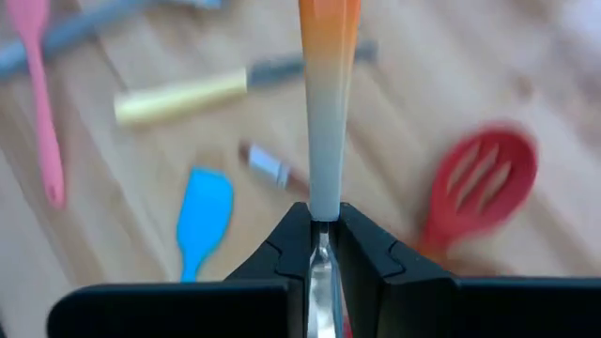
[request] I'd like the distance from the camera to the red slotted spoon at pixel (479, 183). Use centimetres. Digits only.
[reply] 21
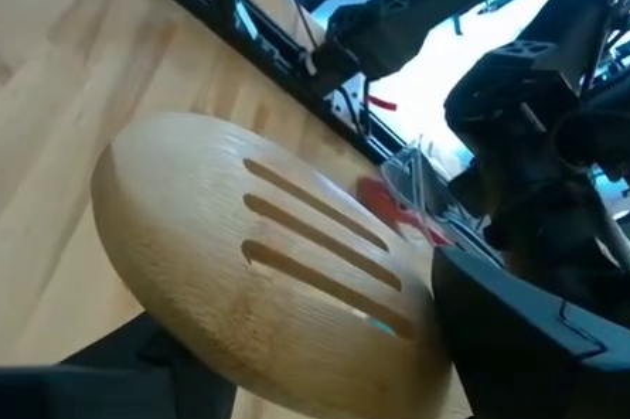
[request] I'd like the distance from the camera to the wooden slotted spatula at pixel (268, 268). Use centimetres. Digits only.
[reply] 7
